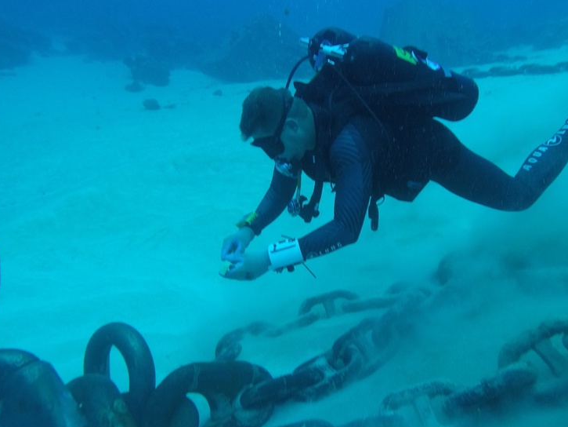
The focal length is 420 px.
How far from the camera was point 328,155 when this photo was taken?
9.31 feet

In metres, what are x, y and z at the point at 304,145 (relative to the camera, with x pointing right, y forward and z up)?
(0.15, 2.88, 0.47)

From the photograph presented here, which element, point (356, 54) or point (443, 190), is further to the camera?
point (443, 190)

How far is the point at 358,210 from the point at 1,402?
7.65 feet

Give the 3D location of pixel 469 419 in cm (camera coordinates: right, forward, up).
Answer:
(90, 192, -99)

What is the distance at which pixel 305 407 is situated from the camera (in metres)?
2.68

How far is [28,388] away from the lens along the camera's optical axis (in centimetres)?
242

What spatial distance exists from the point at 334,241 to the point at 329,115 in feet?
3.09

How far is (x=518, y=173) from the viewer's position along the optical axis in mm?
3658

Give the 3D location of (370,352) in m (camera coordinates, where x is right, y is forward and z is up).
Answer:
(0.63, 2.94, -0.99)

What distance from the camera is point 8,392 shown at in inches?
97.4

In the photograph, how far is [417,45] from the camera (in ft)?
65.4

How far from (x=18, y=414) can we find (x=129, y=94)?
19635 millimetres

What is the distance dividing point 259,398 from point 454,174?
2.34m

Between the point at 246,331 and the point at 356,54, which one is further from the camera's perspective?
the point at 246,331

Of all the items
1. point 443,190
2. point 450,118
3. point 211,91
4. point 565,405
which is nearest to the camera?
point 565,405

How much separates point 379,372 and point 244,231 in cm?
145

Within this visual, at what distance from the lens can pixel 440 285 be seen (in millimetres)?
3722

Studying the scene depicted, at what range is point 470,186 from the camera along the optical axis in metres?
3.49

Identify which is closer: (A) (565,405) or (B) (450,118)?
(A) (565,405)

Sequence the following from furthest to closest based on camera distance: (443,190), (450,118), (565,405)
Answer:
1. (443,190)
2. (450,118)
3. (565,405)

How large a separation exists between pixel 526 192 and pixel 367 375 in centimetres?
221

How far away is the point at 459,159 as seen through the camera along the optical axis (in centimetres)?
338
